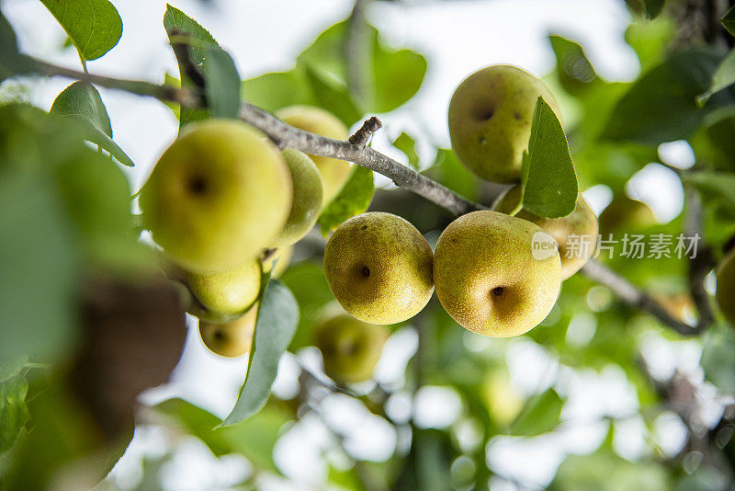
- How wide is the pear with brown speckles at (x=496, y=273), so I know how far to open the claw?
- 60 millimeters
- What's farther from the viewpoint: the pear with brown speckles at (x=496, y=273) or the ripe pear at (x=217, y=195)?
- the pear with brown speckles
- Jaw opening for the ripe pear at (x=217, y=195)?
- 57 millimeters
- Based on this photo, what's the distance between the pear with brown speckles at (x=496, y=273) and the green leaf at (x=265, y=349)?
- 128 millimeters
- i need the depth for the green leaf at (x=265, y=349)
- 391 millimeters
